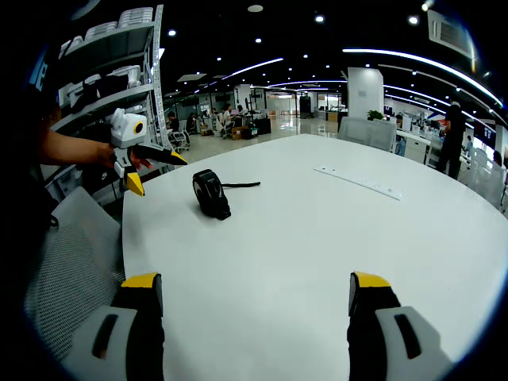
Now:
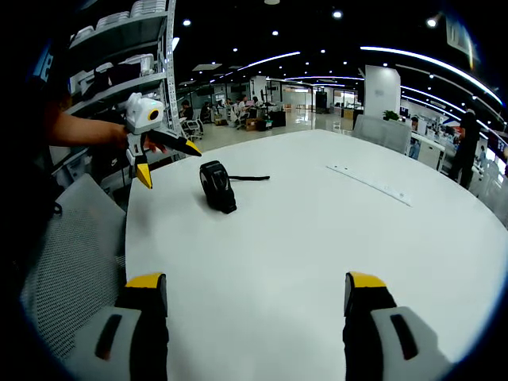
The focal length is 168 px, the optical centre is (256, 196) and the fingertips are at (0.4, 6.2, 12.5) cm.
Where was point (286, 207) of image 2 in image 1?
[279, 210]
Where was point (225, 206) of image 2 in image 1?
[219, 213]
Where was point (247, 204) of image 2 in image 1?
[240, 210]
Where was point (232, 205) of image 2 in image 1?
[227, 211]
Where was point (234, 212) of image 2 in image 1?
[229, 218]
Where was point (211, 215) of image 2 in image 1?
[206, 222]
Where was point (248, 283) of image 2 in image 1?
[247, 285]
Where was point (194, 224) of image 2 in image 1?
[189, 232]
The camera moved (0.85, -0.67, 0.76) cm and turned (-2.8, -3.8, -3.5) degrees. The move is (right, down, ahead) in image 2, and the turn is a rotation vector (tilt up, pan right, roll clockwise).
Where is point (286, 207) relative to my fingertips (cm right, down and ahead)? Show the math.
In image 1: (279, 210)
Lens distortion: small
Corrected for the turn = (279, 210) rotated by (2.8, 3.8, 3.5) degrees = (290, 204)
Parallax in x = 290 - 286 = 4 px, too small to triangulate
Depth: about 32.9 cm
Right of the camera: about 6.0 cm
Down from the camera: about 2.3 cm
Offset = (right, down, depth) - fingertips = (6.0, 2.3, 32.9) - (0.4, 6.2, 12.5) = (5.6, -3.9, 20.4) cm
Between the fingers? no
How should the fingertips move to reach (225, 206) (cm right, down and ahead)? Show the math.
In image 1: (219, 213)
Lens distortion: small
Corrected for the turn = (219, 213) rotated by (2.8, 3.8, 3.5) degrees = (230, 203)
Parallax in x = 230 - 225 = 5 px, too small to triangulate
Depth: about 32.3 cm
Right of the camera: about -6.2 cm
Down from the camera: about 2.1 cm
Offset = (right, down, depth) - fingertips = (-6.2, 2.1, 32.3) - (0.4, 6.2, 12.5) = (-6.6, -4.1, 19.8) cm
Between the fingers? no
